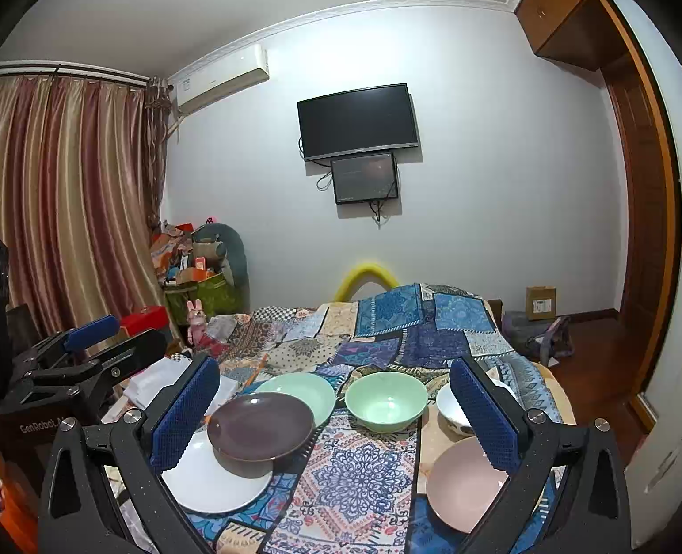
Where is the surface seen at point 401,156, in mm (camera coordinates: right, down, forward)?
(380, -754, 1562)

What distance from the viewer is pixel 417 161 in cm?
154.7

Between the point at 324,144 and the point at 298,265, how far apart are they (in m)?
0.843

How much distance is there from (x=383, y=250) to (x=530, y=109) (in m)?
1.479

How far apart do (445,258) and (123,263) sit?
7.095 feet

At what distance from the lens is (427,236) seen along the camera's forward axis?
1660mm

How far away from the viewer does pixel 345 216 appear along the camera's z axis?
174.6cm

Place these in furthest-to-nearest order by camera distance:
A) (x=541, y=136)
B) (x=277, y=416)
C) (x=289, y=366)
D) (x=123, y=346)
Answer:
(x=541, y=136), (x=289, y=366), (x=277, y=416), (x=123, y=346)

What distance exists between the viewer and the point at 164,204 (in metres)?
1.989

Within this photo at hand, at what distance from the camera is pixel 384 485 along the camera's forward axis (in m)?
0.293

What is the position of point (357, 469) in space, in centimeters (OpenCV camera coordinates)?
(2.7, 28.2, 32.9)

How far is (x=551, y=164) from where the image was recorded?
51.66 inches

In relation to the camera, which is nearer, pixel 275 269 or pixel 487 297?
pixel 487 297

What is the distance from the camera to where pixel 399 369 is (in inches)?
24.54

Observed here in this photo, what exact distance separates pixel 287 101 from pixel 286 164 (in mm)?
481

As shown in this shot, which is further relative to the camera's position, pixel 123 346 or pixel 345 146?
pixel 345 146

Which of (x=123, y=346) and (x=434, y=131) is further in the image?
(x=434, y=131)

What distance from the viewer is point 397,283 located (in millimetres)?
1773

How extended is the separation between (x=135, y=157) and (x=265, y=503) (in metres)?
2.393

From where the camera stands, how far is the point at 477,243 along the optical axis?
1.590m

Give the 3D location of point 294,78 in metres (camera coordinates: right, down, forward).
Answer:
(-0.318, -1.414, 1.553)

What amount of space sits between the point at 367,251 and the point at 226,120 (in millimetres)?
1491

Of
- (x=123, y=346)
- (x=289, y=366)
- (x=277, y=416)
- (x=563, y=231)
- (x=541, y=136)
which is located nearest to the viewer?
(x=123, y=346)
